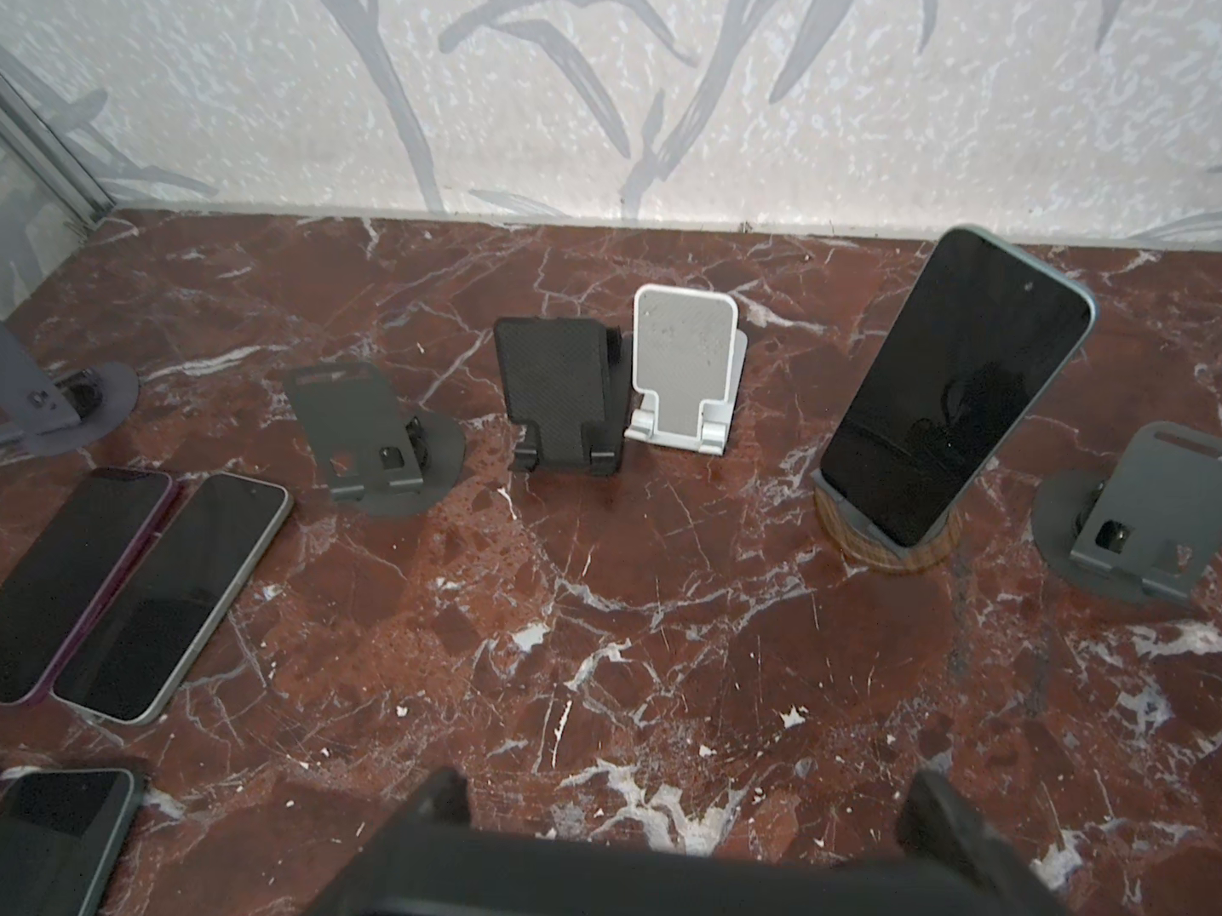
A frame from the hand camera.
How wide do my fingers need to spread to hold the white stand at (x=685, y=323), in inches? Approximately 3 inches.
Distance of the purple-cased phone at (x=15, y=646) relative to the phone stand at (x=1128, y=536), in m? It comes to 0.65 meters.
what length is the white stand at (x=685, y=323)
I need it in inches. Around 4 inches, longest side.
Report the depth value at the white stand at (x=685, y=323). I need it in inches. The camera is 14 inches from the white stand at (x=685, y=323).
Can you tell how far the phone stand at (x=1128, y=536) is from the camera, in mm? Depth: 313 millimeters.
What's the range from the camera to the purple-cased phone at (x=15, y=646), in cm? 35 centimeters, roughly.
